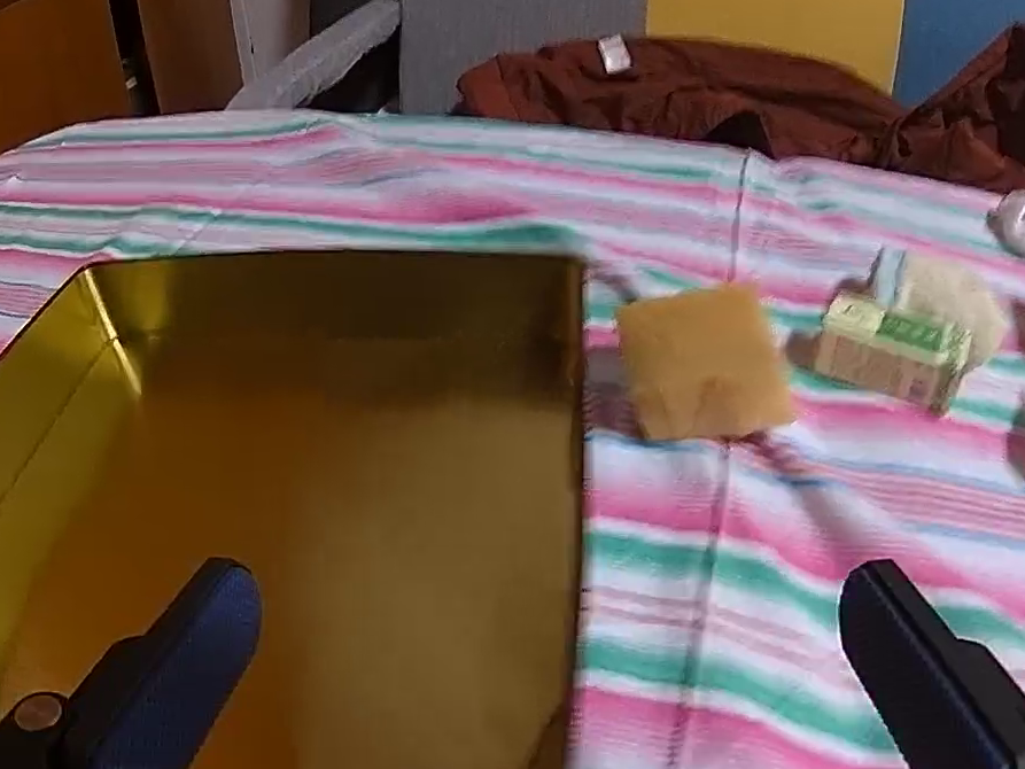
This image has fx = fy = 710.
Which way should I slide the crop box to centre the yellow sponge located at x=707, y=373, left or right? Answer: Right
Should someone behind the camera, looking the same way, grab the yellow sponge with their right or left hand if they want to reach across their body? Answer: Left
